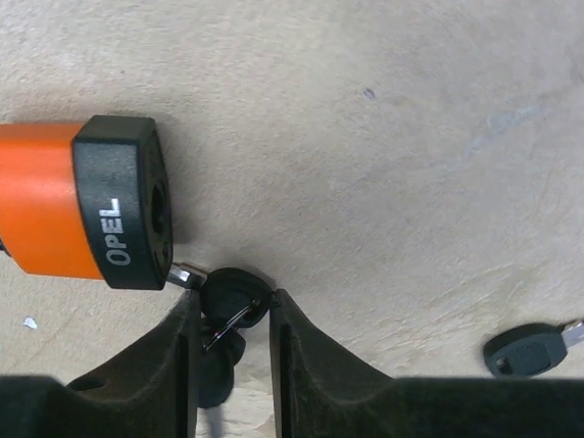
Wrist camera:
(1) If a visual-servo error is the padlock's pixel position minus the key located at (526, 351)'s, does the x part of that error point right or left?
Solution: left
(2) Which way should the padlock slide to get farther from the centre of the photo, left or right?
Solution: left
